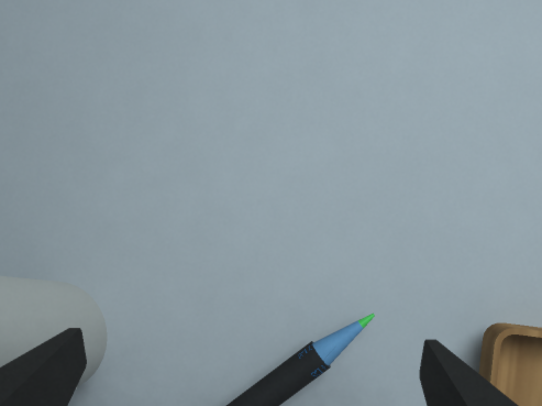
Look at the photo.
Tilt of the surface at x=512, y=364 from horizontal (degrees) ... 0
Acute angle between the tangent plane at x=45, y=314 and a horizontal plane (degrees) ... 84
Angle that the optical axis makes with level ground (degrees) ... 79
